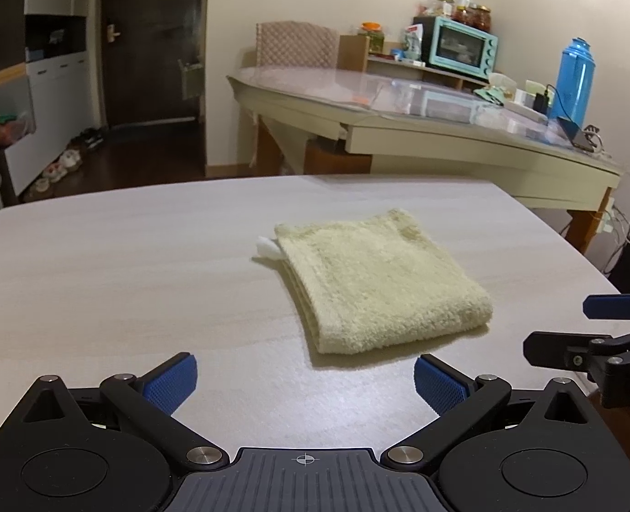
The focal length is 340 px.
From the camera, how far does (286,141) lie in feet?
2.22

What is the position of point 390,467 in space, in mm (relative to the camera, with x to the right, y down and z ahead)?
(15, 40, 54)

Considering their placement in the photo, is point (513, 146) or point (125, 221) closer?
point (125, 221)

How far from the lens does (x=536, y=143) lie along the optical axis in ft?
1.81

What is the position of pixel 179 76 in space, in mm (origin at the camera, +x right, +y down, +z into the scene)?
(-1242, -1693, 2696)

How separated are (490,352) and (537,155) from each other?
0.55 meters

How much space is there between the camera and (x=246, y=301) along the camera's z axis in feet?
0.81

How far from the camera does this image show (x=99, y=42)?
2.30 metres

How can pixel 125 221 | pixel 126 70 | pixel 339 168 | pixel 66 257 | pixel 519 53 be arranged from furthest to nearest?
pixel 126 70, pixel 519 53, pixel 339 168, pixel 125 221, pixel 66 257

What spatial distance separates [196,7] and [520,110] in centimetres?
292.0

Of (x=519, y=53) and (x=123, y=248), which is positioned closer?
(x=123, y=248)

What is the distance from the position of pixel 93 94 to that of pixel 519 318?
3580mm

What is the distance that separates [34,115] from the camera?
1.55m

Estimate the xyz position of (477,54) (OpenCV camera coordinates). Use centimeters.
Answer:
(94.3, -117.5, 155.9)

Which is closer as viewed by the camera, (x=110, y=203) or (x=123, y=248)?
(x=123, y=248)

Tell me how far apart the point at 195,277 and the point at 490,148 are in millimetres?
532

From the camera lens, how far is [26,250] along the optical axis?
0.887ft

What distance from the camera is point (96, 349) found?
0.19 metres

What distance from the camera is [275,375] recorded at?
0.20m

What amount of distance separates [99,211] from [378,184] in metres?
0.36

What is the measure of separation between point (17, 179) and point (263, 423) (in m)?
2.27

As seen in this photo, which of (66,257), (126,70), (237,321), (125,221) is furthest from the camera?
(126,70)

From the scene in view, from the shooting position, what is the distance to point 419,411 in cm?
18.2
